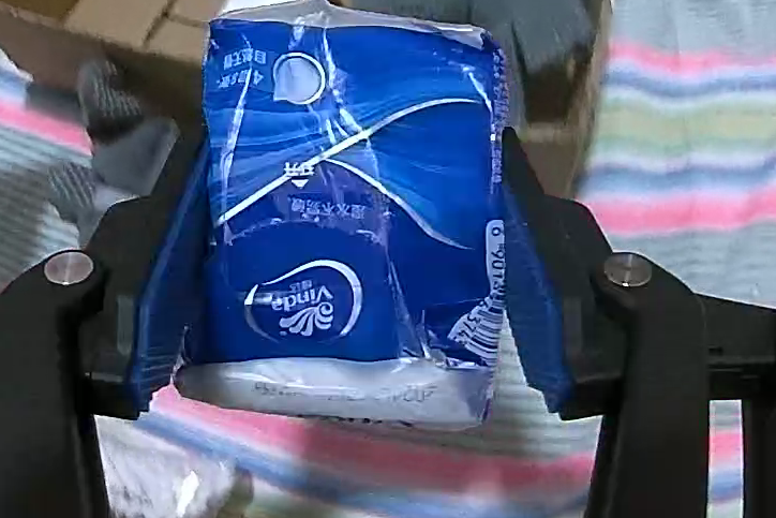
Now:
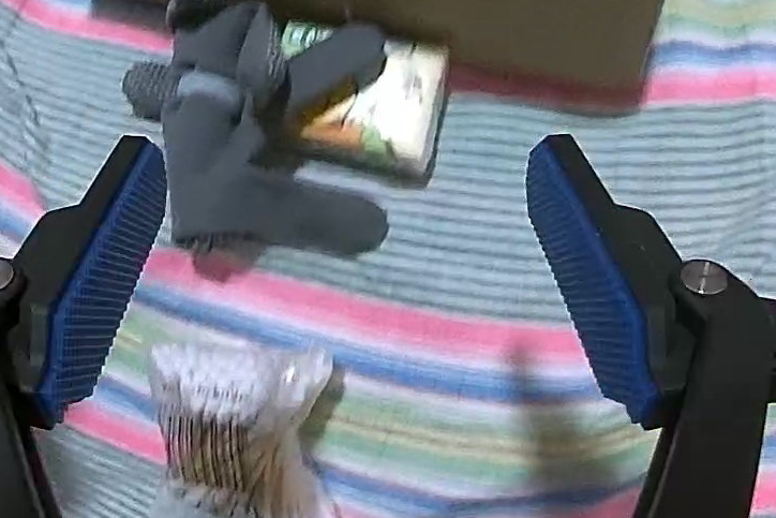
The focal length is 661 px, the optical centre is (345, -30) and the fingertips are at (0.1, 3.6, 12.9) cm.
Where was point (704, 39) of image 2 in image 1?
[642, 161]
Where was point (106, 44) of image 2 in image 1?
[36, 138]
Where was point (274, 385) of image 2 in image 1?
[179, 493]
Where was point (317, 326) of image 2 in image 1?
[230, 431]
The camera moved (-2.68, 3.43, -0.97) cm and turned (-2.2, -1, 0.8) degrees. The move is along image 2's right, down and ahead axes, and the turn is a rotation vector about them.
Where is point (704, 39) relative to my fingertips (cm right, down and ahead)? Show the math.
In image 1: (642, 161)
Lens distortion: too large to triangulate
Depth by eye ≈ 23.9 cm
Right of the camera ≈ 14.6 cm
Down from the camera ≈ 2.8 cm
Offset = (right, down, depth) − fingertips = (14.6, 2.8, 23.9) − (0.1, 3.6, 12.9) = (14.5, -0.8, 11.0) cm
Between the fingers? no
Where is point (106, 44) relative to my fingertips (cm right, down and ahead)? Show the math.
In image 1: (36, 138)
Lens distortion: too large to triangulate
Depth by eye ≈ 29.2 cm
Right of the camera ≈ -11.1 cm
Down from the camera ≈ 3.4 cm
Offset = (right, down, depth) − fingertips = (-11.1, 3.4, 29.2) − (0.1, 3.6, 12.9) = (-11.2, -0.2, 16.3) cm
Between the fingers? no
